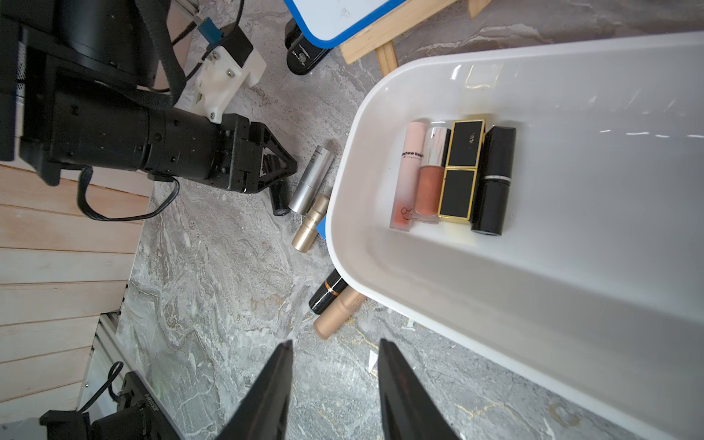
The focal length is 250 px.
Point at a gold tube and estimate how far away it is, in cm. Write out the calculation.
Pixel: (310, 224)
Endpoints: (298, 250), (329, 192)
Span in the image = √((329 − 298)² + (250 − 192)²) = 66 px
Actual span ≈ 7.0 cm
Depth = focal length × actual span ÷ span in the image = 250 × 7.0 ÷ 66 = 26.5 cm
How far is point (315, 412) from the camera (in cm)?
25.1
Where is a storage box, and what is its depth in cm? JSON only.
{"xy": [571, 286], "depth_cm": 16.3}
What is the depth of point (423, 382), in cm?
20.5
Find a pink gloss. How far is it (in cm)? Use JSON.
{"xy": [407, 174], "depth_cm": 21.7}
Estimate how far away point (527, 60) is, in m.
0.15
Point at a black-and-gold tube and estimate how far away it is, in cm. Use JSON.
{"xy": [327, 292], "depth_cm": 24.5}
